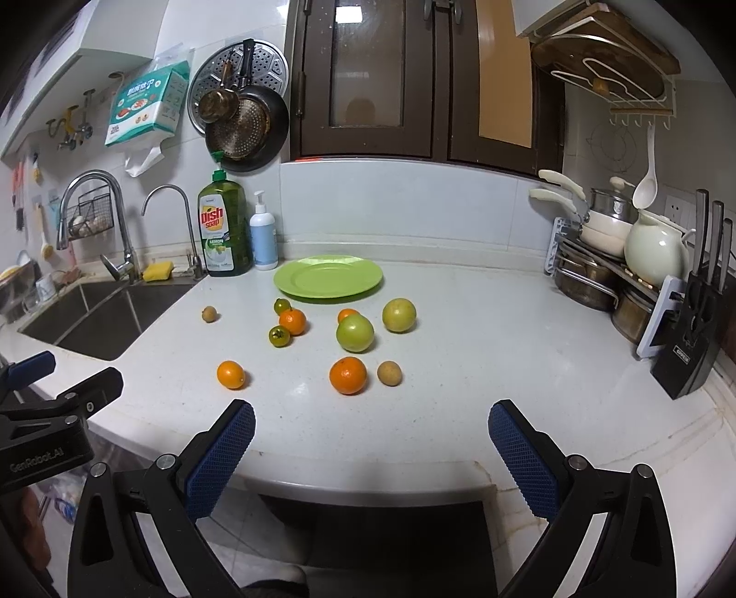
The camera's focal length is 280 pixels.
> How do the bigger orange located at (348, 375) and the lone tan fruit located at (209, 314) compare, which is closer to the camera?
The bigger orange.
> How do the empty green plate located at (328, 276) and the tan round fruit located at (389, 373) compare, which is closer to the camera?
The tan round fruit.
> Please check if the bigger orange located at (348, 375)'s width goes beyond 4 inches.
No.
> distance from camera to the pot rack located at (607, 264) (inches)?
17.1 inches.
